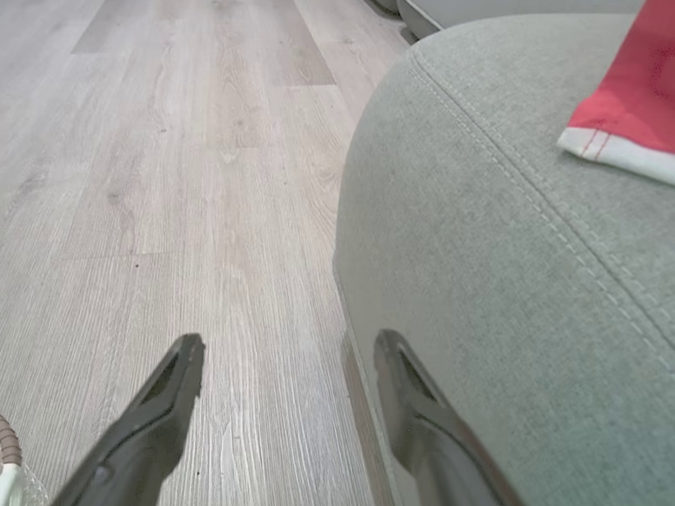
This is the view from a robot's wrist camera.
Q: Which of the spot at pixel (45, 79) and the grey seat @ (556, 309) is at the front, depth-wise?
A: The grey seat @ (556, 309)
Q: Is the spot at pixel (228, 40) further back in the scene than the spot at pixel (327, 412)? Reply YES or NO.
A: YES
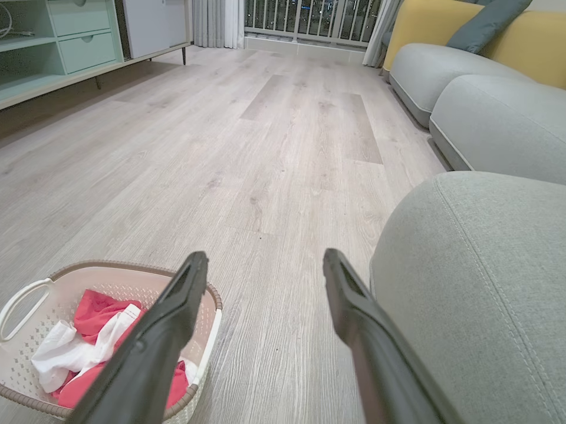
Q: Which of the blue-grey cushion @ (486, 23) and the spot at pixel (263, 42) is at the front, depth-wise?
A: The blue-grey cushion @ (486, 23)
Q: Is the spot at pixel (239, 277) further back in the scene than the spot at pixel (123, 191)? Reply YES or NO.
A: NO
